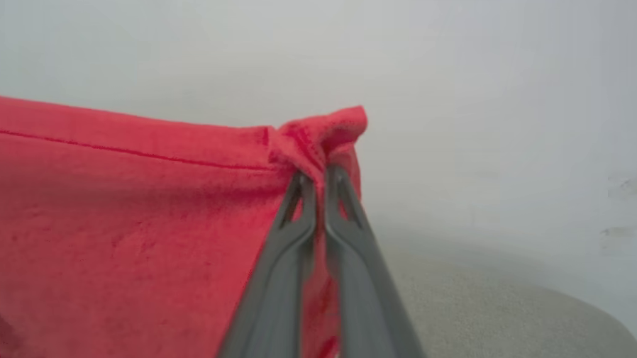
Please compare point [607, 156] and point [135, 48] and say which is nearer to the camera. Point [607, 156].
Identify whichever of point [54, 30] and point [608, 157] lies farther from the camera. Point [54, 30].
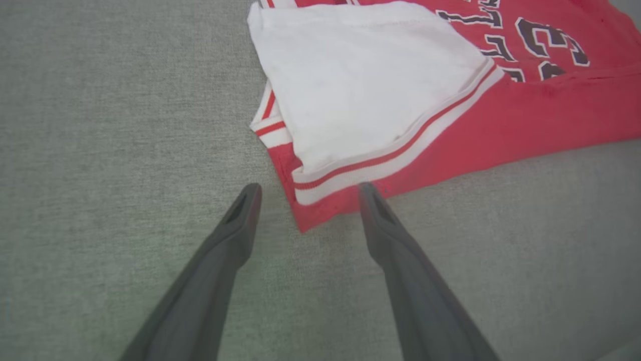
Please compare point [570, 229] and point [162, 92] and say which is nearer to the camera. Point [162, 92].
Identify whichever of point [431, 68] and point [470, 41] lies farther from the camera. Point [470, 41].
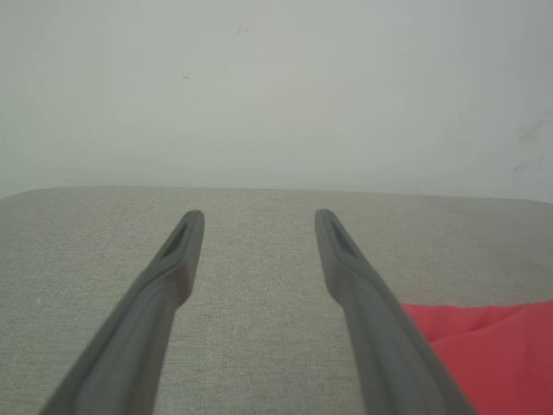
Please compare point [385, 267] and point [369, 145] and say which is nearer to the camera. Point [385, 267].
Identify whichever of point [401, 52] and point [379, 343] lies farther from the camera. Point [401, 52].
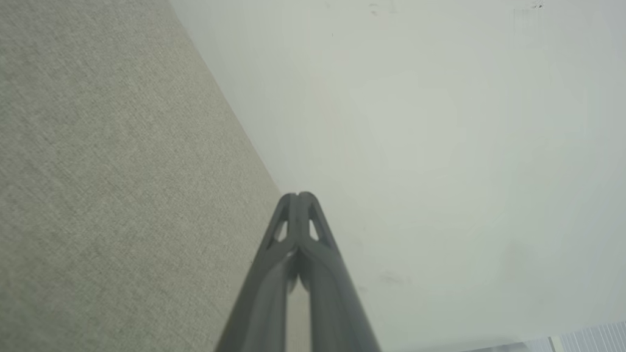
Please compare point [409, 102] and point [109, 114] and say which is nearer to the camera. Point [109, 114].
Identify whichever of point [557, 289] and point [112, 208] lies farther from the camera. Point [557, 289].
